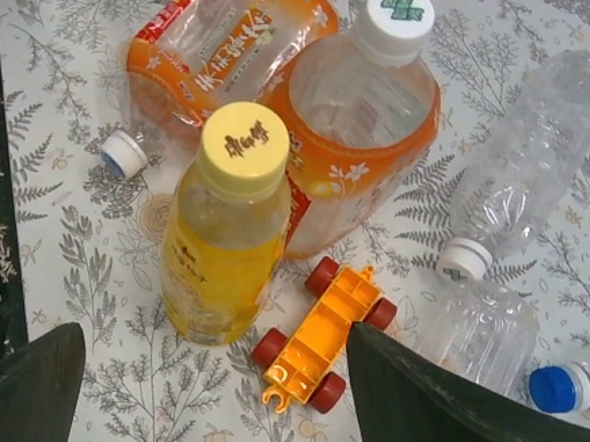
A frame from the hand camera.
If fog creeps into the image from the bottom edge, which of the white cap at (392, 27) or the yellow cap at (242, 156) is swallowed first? the yellow cap
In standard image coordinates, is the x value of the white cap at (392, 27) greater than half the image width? yes
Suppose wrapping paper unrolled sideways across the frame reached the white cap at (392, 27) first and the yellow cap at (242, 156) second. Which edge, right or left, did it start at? right
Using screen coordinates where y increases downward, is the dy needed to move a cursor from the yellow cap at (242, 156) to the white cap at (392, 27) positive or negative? negative
